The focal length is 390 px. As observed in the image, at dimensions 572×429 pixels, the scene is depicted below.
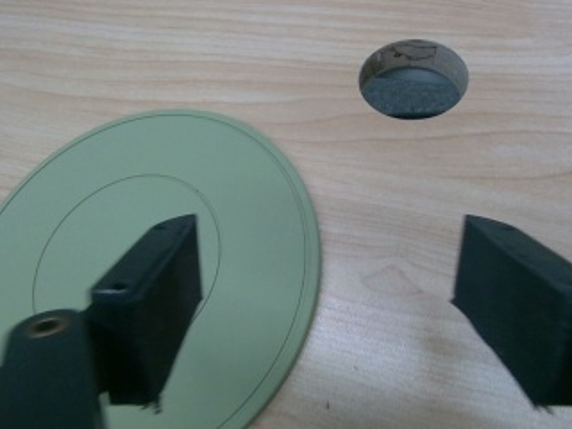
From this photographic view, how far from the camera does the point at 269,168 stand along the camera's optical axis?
174 millimetres

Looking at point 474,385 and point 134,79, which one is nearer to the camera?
point 474,385

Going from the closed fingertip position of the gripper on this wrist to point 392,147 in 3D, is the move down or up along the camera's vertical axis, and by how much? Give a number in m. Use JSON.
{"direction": "up", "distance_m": 0.036}

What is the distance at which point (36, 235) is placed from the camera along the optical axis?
0.603 feet

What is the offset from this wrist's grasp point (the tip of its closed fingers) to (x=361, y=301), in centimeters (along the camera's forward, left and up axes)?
(3.1, -1.6, -2.6)

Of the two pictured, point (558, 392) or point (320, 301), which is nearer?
point (558, 392)

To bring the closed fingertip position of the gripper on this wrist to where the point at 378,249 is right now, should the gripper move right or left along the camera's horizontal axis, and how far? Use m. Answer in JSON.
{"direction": "right", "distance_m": 0.024}

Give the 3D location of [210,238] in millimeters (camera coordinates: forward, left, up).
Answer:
(165, 32, -10)

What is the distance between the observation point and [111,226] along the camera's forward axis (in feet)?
0.584

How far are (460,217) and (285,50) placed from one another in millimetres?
124

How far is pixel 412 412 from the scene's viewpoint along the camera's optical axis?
125mm

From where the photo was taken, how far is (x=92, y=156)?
0.198 m

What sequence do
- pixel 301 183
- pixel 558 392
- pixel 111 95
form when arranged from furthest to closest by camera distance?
pixel 111 95
pixel 301 183
pixel 558 392

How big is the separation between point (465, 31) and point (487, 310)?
15.8 cm

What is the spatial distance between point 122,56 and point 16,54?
77 mm

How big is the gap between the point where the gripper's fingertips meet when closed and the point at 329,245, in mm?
43

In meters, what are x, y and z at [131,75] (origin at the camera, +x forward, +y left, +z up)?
(0.219, 0.086, 0.078)

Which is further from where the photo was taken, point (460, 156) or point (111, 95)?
point (111, 95)

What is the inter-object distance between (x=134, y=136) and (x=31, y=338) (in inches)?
5.99

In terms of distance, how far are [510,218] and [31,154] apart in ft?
0.758

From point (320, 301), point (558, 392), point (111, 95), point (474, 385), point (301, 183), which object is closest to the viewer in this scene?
point (558, 392)

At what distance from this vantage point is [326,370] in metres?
0.135

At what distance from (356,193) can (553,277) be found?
0.322ft

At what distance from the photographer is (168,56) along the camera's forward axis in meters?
0.220

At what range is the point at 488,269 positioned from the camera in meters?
0.083

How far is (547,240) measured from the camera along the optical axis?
0.139 m

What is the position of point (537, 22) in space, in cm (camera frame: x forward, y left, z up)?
(18.2, -12.1, 9.2)
